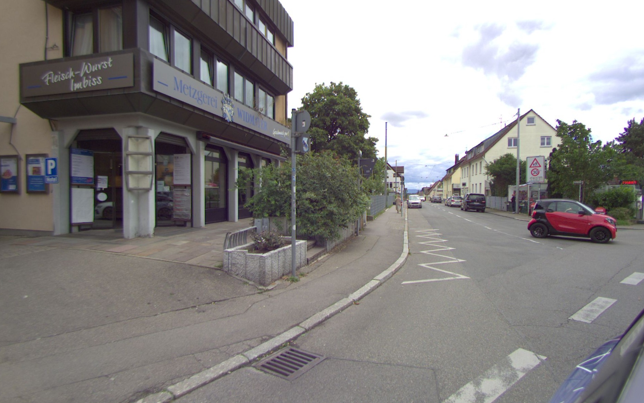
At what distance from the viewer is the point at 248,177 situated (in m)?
9.02

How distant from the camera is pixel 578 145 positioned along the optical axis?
80.0ft

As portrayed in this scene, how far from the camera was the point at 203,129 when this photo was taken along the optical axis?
9.62 metres

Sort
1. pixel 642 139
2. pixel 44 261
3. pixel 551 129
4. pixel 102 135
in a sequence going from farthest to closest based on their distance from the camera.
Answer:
pixel 642 139 > pixel 551 129 > pixel 102 135 > pixel 44 261

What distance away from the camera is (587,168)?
2451 cm

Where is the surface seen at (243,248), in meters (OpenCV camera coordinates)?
(-1.38, 0.79, 5.91)

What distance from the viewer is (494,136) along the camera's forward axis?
4845cm

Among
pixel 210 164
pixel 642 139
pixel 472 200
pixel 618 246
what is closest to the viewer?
pixel 618 246

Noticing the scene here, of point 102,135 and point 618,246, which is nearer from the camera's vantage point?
point 102,135

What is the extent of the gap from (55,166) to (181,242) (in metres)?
3.90

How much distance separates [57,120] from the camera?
821 cm

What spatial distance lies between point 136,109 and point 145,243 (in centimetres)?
279

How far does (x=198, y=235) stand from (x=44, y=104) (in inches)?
177

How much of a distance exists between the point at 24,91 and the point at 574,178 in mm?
30704

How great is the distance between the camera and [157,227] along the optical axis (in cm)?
919

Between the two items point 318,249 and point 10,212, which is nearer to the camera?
point 318,249

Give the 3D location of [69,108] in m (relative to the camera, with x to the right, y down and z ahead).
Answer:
(-5.73, -2.02, 7.55)

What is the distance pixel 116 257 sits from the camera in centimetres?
588

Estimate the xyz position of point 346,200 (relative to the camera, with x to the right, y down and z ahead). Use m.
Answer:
(0.78, -0.03, 10.97)

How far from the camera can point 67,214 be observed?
8199 millimetres

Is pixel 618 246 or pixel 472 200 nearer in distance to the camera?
pixel 618 246

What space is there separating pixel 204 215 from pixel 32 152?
4.52 meters

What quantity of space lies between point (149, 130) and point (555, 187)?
2977 centimetres
